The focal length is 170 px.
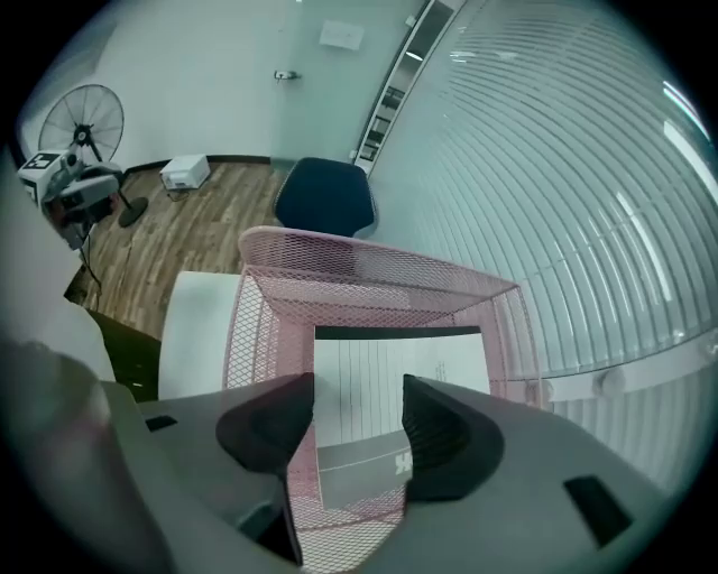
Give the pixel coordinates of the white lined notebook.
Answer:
(387, 382)

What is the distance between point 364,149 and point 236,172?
4.703ft

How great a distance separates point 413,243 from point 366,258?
1.430ft

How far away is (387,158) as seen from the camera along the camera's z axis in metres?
0.730

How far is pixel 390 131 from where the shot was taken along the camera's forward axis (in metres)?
0.692

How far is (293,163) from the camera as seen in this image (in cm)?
155.8

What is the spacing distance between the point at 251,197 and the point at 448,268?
178.9 cm

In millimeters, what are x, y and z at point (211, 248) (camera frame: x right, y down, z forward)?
(-1104, -285, 1009)

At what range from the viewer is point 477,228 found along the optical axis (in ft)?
0.979

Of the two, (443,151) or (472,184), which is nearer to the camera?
(472,184)

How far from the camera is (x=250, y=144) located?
130.9cm

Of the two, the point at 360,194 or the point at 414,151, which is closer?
the point at 414,151

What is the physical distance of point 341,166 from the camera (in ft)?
2.006

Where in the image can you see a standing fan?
(79, 125)

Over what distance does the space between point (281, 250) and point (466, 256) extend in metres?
0.358

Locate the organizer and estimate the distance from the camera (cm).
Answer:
(370, 264), 13.3 cm

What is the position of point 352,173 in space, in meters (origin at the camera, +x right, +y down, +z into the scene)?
(-0.027, -0.478, 0.635)

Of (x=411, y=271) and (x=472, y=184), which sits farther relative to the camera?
(x=472, y=184)

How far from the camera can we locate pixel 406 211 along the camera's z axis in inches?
22.06

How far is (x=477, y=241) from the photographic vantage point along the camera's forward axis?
299mm
